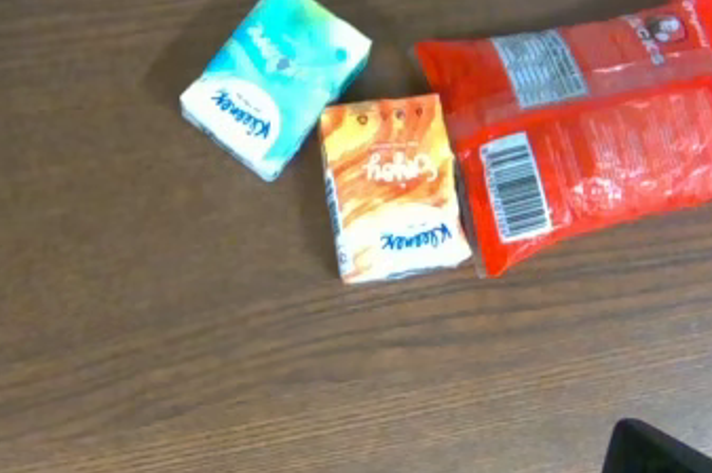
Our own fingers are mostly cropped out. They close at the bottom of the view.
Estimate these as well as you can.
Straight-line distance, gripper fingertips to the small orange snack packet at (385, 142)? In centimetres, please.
Approximately 21.5 cm.
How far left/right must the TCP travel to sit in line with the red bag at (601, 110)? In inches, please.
5.6 in to the right.
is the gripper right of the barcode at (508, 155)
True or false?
False.
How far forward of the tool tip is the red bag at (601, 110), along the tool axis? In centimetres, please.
Approximately 21.6 cm.
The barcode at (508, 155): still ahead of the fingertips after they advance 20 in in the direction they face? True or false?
False.
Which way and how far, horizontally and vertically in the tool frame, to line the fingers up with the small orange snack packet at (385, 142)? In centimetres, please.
4.9 cm to the right / 2.7 cm down.
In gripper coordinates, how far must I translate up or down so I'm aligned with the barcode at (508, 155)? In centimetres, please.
3.1 cm down.
